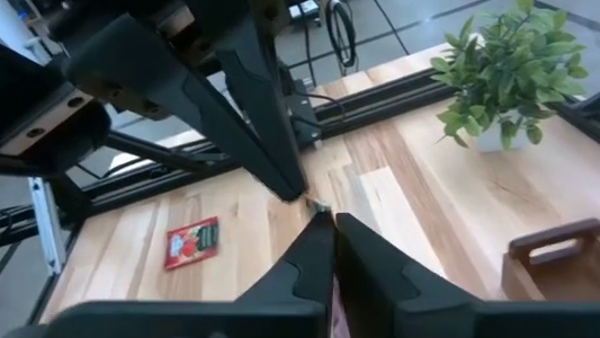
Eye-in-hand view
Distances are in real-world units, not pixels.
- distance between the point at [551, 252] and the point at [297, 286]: 12.9 in
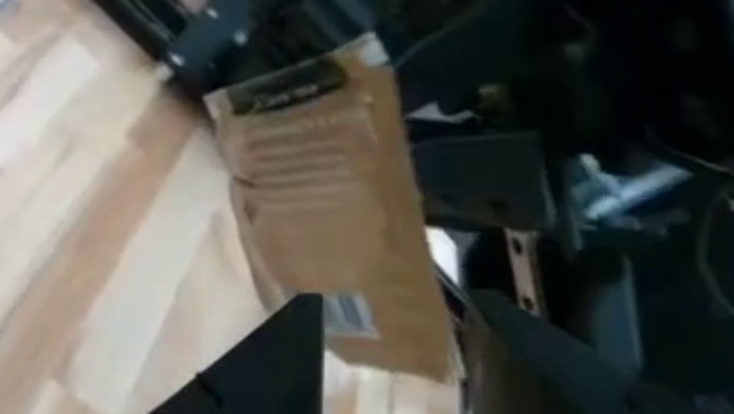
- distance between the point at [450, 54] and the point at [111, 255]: 12.3 in
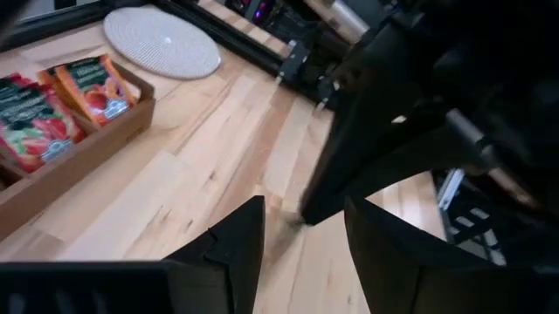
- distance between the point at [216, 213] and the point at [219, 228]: 10.9 in
